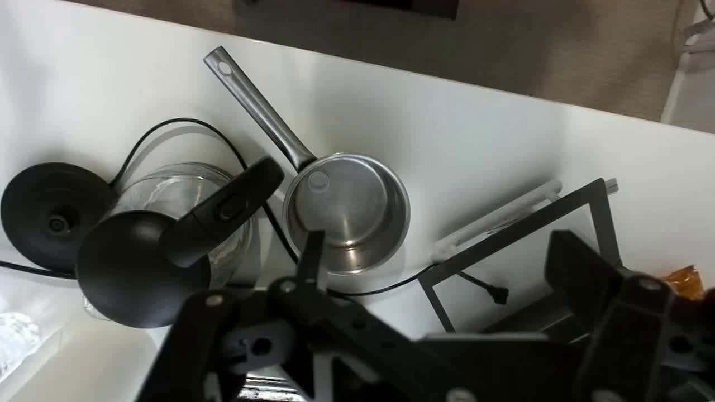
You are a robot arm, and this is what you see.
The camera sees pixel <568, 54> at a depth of 134 centimeters.
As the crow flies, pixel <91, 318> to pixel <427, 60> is 113 centimeters.
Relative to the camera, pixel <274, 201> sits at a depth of 56 centimeters.
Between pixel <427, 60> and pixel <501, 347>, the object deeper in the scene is pixel <427, 60>.
